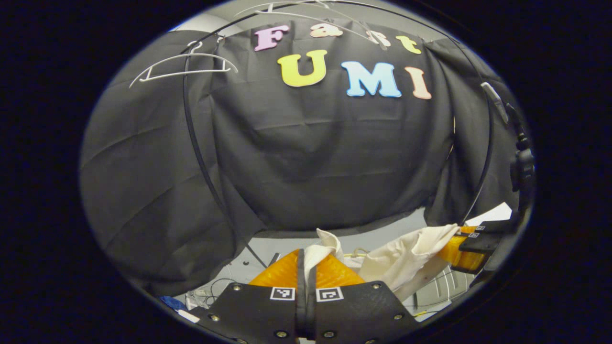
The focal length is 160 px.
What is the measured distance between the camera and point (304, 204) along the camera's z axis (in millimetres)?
1057

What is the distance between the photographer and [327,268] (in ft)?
0.323

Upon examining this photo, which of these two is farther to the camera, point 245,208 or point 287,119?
point 245,208

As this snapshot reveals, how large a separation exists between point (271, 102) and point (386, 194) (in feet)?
3.506

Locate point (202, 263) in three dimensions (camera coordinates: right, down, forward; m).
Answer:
(-0.749, 0.742, 0.733)

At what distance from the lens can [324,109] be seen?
2.621 feet

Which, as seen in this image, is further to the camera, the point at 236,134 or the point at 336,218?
the point at 336,218

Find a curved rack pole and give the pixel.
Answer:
(196, 143)

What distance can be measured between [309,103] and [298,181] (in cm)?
55.2

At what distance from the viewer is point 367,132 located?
2.712 ft

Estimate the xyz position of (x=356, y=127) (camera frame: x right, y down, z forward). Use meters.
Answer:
(0.300, -0.307, 0.819)

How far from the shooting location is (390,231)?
3.440 feet

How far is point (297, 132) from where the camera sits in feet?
2.788

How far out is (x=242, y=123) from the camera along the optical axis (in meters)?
0.865

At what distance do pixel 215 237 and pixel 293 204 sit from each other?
67.6 cm

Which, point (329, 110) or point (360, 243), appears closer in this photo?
point (329, 110)

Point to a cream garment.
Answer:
[406,260]

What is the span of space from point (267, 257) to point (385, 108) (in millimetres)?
1493

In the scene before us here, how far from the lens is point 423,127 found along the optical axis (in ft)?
2.623
